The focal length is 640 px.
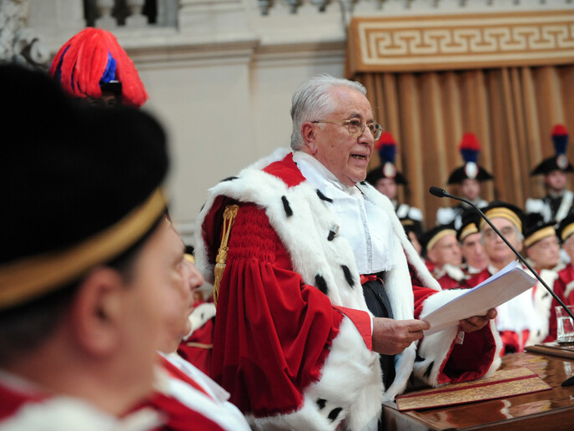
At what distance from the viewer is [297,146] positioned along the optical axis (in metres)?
2.53

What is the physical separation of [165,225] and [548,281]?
402 cm

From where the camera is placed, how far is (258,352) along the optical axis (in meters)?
1.94

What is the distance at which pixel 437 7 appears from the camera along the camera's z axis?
21.0 ft

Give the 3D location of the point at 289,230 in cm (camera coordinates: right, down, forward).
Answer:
(1, 5, 208)

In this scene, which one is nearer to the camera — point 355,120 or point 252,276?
point 252,276

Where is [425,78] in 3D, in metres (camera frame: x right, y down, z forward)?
(1.39, -1.39, 6.48)

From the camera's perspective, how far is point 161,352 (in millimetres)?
1107

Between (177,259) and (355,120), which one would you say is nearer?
(177,259)

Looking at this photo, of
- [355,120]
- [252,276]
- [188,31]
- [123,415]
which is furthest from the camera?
[188,31]

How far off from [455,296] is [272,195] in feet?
2.35

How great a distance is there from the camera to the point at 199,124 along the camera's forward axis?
5.87m

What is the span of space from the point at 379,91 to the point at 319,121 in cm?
404

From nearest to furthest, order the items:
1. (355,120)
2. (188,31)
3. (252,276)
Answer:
(252,276), (355,120), (188,31)

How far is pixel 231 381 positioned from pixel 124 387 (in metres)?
1.41

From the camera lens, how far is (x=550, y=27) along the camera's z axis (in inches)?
251

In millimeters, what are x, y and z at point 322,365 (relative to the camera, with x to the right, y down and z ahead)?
(106, 448, 1919)

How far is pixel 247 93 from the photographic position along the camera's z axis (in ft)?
19.3

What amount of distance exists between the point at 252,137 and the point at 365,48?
1.36 m

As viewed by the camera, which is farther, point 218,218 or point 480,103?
point 480,103

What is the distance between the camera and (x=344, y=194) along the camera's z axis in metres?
2.37

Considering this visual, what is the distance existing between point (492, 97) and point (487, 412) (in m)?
5.48

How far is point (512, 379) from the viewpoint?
1.94m
